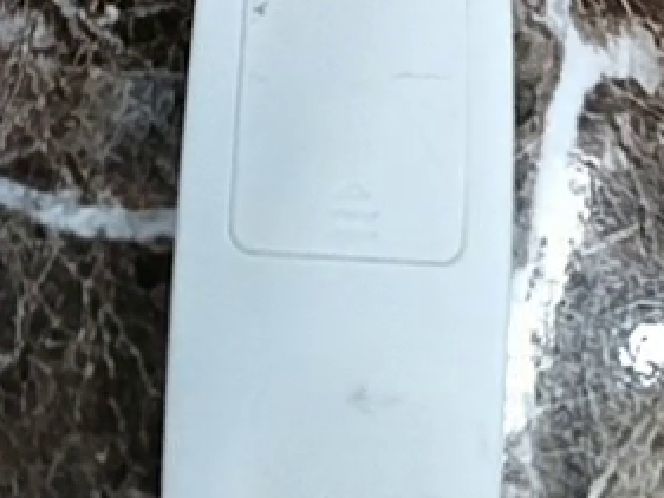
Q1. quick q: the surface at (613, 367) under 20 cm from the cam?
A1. yep

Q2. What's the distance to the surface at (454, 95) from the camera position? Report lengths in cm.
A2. approximately 8.3 cm

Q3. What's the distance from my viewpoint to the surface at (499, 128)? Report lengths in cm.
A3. approximately 8.3 cm

